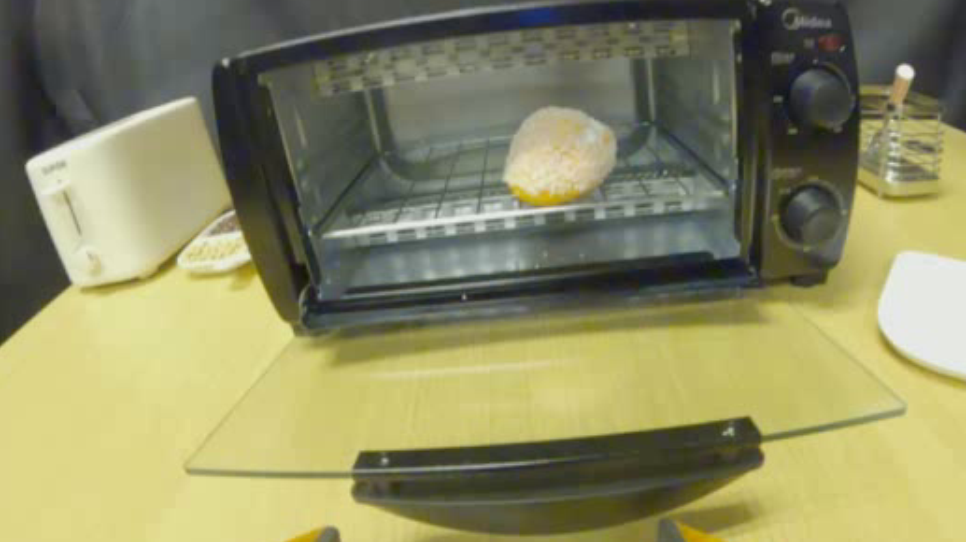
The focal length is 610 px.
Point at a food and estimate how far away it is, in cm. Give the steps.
Position in the image: (561, 154)
Endpoints: (509, 149), (612, 166)
Size in the image = sqrt((612 - 509)^2 + (166 - 149)^2) = 104 px
Real size ≈ 5.8 cm
Depth = focal length * real size / size in the image = 610 * 5.8 / 104 = 34.0 cm
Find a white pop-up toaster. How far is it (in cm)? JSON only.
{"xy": [122, 187], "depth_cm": 47.9}
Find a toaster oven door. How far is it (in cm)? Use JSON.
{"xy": [548, 397], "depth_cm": 30.2}
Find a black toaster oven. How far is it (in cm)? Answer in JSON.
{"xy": [789, 154], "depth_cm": 29.1}
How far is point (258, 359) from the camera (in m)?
0.367
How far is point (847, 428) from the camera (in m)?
0.248
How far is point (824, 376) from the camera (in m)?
0.283
